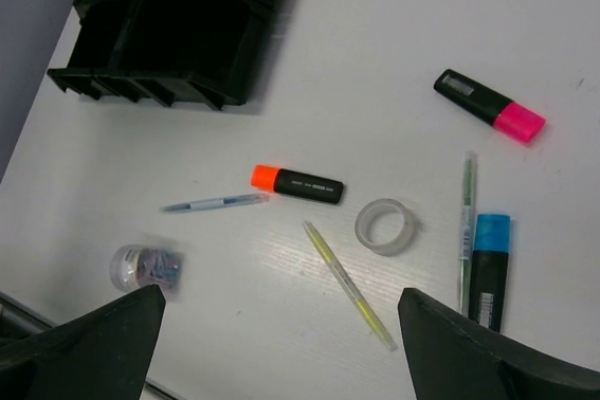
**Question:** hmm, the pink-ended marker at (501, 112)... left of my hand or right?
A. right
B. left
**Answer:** A.

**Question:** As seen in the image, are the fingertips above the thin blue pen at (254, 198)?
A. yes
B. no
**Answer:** B.

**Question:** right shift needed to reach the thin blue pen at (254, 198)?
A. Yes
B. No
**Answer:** B.

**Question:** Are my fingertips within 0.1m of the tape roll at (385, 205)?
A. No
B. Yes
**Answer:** A.

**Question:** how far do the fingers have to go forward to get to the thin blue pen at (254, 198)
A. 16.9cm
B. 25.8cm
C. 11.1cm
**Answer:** B.

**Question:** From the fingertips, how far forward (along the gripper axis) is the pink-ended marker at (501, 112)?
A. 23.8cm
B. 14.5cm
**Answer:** A.

